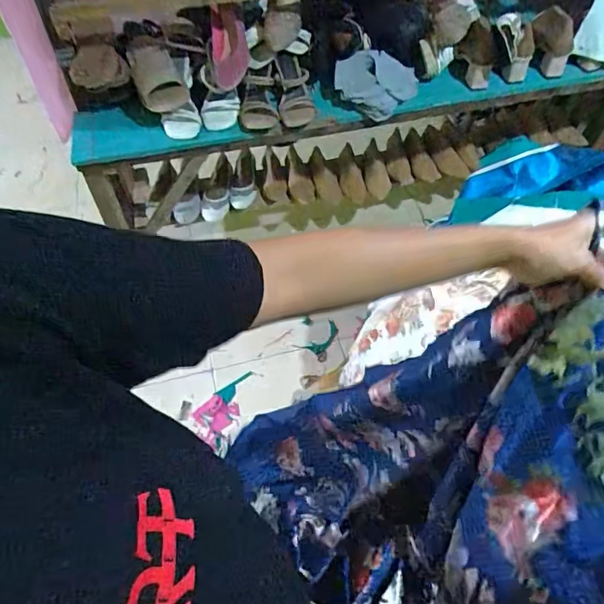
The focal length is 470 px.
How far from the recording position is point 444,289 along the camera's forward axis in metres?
0.889

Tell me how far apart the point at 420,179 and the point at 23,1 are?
1.114 meters

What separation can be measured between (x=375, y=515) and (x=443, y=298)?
1.915 ft

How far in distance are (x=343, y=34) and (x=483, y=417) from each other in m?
0.935

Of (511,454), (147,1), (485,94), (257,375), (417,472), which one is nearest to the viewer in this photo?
(511,454)

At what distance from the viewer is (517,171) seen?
839 mm

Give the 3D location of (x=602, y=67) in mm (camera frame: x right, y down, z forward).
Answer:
(736, -574, 1141)

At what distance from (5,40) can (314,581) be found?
219.0 centimetres

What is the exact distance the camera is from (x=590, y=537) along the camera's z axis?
1.472ft

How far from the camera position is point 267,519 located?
1.219m

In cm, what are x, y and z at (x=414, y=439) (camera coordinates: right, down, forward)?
(17.8, 21.7, 74.9)

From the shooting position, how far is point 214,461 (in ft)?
4.154

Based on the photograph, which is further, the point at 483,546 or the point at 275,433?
the point at 275,433

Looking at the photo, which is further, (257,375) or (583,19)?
(257,375)

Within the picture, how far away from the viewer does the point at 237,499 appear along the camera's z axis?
48.84 inches

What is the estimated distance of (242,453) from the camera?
124.7 centimetres

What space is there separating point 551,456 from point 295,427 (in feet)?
2.541

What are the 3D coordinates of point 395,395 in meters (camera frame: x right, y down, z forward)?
(0.138, 0.138, 0.700)

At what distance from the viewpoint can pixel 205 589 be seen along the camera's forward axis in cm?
117.3

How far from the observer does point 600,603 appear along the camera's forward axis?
1.426 ft

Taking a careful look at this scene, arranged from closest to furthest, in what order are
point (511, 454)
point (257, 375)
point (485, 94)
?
point (511, 454)
point (485, 94)
point (257, 375)

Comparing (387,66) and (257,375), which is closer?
(387,66)

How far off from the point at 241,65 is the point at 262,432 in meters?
0.876
